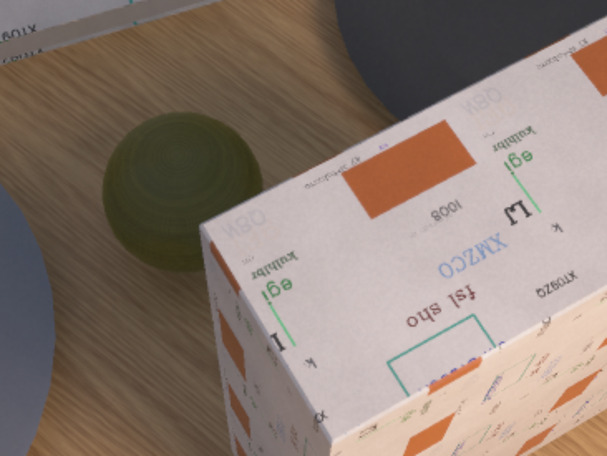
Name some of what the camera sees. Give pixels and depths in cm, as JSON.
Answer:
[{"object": "ball", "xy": [176, 186], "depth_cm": 46.4}, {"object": "box", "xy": [519, 252], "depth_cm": 28.0}]

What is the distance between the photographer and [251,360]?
31.1 cm

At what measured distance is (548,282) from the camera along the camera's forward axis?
0.910ft

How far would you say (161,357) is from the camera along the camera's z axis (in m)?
0.503

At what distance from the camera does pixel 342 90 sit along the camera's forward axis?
55.9cm

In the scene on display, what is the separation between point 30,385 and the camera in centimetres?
48.0
